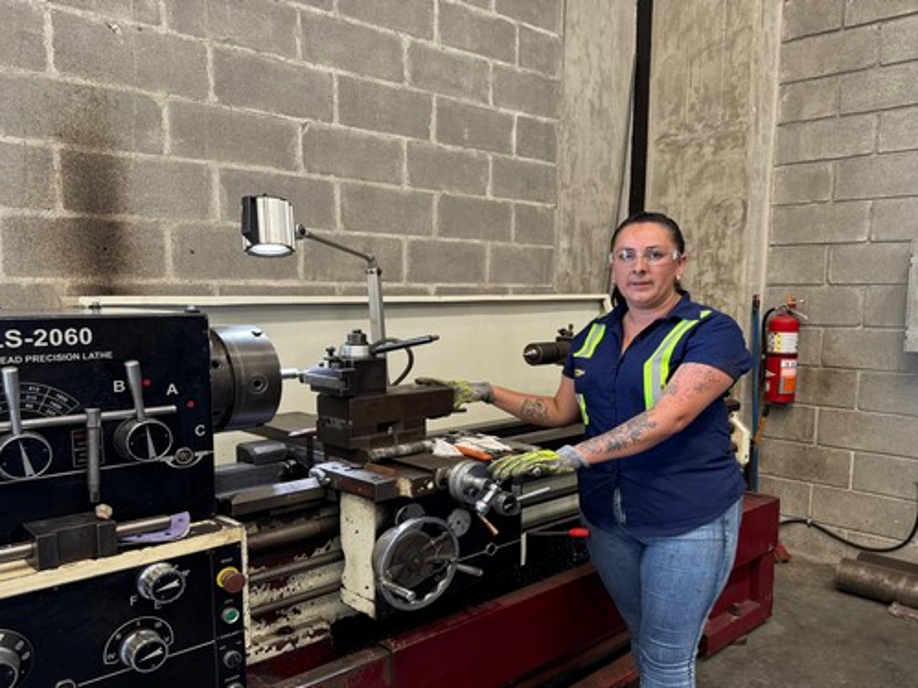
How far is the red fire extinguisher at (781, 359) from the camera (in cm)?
265.0
